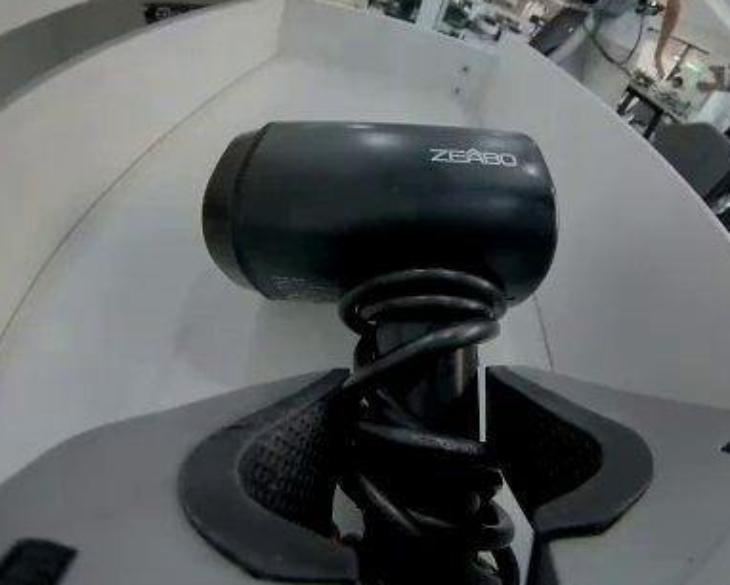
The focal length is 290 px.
Tell me the distance from the viewpoint to the hair dryer at x=379, y=209. In cm, please. Digits only. 8.9
please estimate depth for the spot at x=371, y=136
In cm, please. Digits only. 9.0
The spot at x=346, y=16 and the spot at x=362, y=134: which of them is farther from the lens? spot at x=346, y=16
What's the distance from my viewpoint to the spot at x=230, y=163? In cm, please. Digits only. 9.8
The spot at x=318, y=239 is how far from the hair dryer at x=379, y=209? In cm, please. Digits only. 2.3
